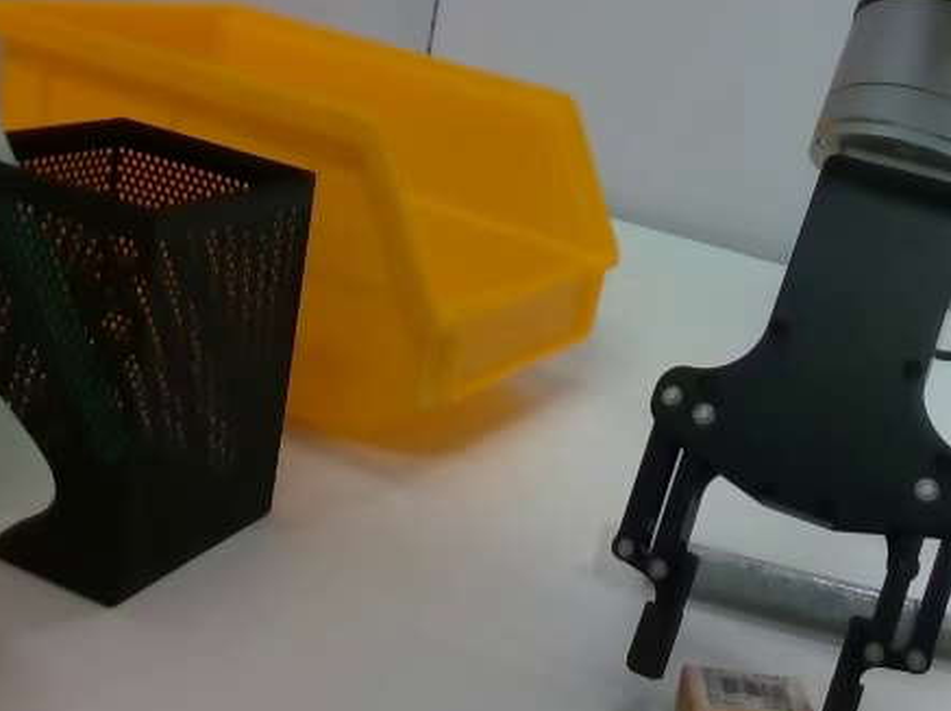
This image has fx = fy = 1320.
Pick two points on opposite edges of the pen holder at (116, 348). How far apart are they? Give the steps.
True span ≈ 13.9 cm
Edge pixels: (72, 590), (130, 122)
Apparent span = √((130 - 72)² + (590 - 122)²) = 472 px
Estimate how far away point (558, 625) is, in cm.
38.3
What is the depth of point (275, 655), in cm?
34.4
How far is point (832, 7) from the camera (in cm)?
82.3
